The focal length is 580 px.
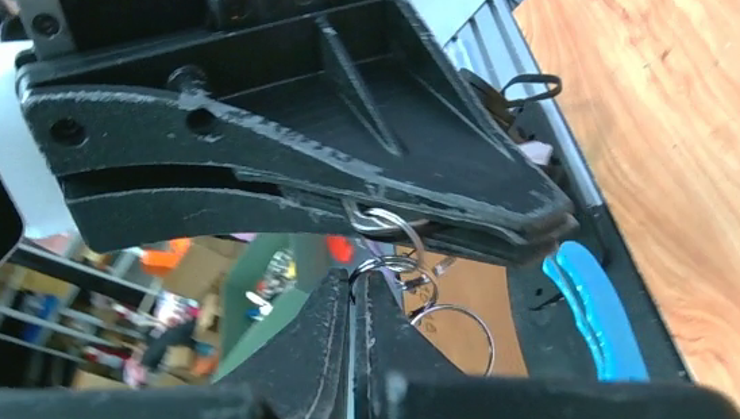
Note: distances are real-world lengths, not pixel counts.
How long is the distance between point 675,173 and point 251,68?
33.1cm

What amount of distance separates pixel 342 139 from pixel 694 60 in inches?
14.55

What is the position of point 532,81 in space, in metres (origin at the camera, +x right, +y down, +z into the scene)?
(0.138, -0.109, 0.496)

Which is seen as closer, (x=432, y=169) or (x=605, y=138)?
(x=432, y=169)

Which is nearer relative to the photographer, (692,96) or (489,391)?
(489,391)

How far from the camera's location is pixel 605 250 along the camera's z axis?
1.312 ft

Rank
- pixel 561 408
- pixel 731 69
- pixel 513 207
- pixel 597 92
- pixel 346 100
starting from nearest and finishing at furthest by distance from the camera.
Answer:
1. pixel 561 408
2. pixel 513 207
3. pixel 346 100
4. pixel 731 69
5. pixel 597 92

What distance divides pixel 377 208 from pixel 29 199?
0.341 ft

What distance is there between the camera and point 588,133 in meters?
0.464

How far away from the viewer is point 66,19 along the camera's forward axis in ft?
0.445

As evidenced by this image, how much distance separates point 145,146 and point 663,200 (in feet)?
1.146

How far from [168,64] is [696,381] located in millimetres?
317

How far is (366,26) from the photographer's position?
0.514 ft

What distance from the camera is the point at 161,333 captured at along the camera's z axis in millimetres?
3473

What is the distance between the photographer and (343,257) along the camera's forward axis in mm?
701

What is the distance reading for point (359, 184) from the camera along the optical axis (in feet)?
0.420

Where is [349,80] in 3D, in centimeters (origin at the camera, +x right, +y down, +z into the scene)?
(-0.5, -3.2, 14.5)

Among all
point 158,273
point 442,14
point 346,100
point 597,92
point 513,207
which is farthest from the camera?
point 158,273

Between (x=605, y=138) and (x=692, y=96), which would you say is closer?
(x=692, y=96)

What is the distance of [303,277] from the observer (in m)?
0.664

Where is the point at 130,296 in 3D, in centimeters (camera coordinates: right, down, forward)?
(-188.3, 68.3, 448.2)

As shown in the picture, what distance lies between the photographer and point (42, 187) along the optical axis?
0.160 meters
